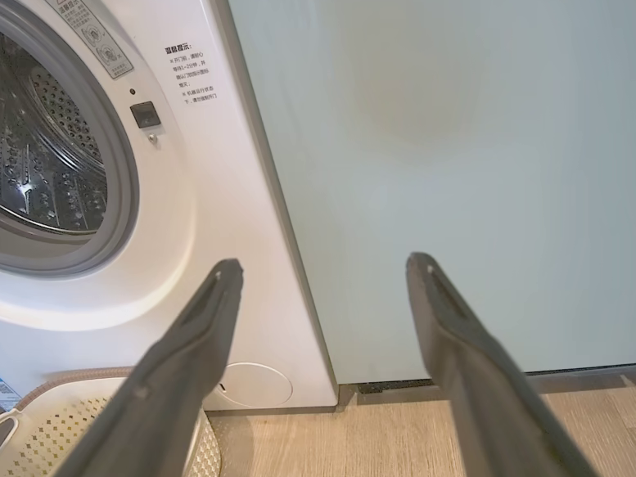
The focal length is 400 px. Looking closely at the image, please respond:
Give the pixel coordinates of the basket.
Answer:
[74,423]

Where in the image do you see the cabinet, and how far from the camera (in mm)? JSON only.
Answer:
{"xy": [499, 128], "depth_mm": 329}

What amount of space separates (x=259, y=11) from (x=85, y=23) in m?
0.153

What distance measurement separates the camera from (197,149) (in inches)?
14.22

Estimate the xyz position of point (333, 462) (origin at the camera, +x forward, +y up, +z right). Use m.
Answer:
(0.556, -0.308, 0.022)

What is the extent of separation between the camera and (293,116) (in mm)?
335

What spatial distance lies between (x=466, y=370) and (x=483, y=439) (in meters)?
0.012

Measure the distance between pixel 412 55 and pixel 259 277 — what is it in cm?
27.6

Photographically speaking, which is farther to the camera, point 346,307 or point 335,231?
point 346,307

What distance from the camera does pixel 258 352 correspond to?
0.530 m

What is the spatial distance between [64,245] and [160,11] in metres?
0.341

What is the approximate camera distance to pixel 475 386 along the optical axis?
2.80 inches

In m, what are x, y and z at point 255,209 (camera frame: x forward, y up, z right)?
(0.395, 0.028, -0.061)

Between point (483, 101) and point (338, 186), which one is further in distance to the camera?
point (338, 186)

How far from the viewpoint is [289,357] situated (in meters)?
0.530

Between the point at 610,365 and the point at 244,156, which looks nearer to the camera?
the point at 244,156

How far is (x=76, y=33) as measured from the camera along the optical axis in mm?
326

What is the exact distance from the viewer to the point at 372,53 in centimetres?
30.1

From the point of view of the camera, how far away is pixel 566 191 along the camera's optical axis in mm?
361
